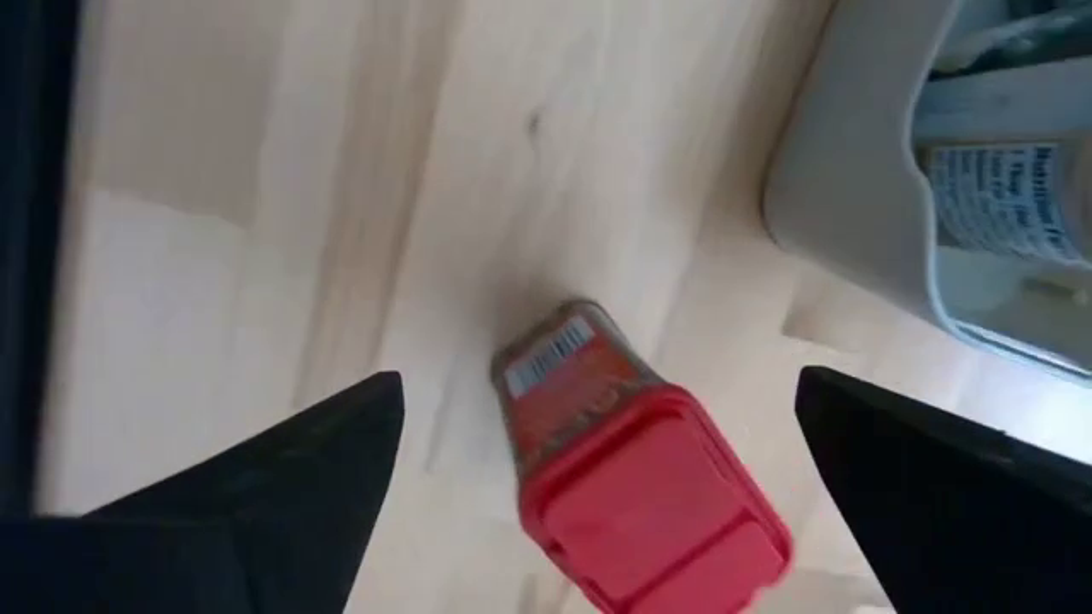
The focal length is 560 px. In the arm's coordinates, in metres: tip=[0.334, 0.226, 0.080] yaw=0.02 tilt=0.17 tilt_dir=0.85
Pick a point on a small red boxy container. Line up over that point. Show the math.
Small red boxy container: at (632, 469)
Spot straight below the gripper: (547, 306)
Gap right in the picture ≈ 0.009 m
Gap up in the picture ≈ -0.018 m
Picture right, in the arm's axes = (cos(yaw), sin(yaw)) = (cos(0.02), sin(0.02)) = (1.000, 0.020)
Picture up, in the arm's axes = (-sin(yaw), cos(yaw)) = (-0.020, 1.000)
Move = gap right × picture right + gap up × picture up = 0.009 × (1.000, 0.020) + (-0.018) × (-0.020, 1.000) = (0.009, -0.018) m
Goal = tip + move = (0.334, 0.226) + (0.009, -0.018) = (0.343, 0.208) m
Length of the move = √(0.009² + (-0.018)²) = 0.02012 m
Already lined up (within 0.02 m)? 0.02012 ≥ 0.02, so no
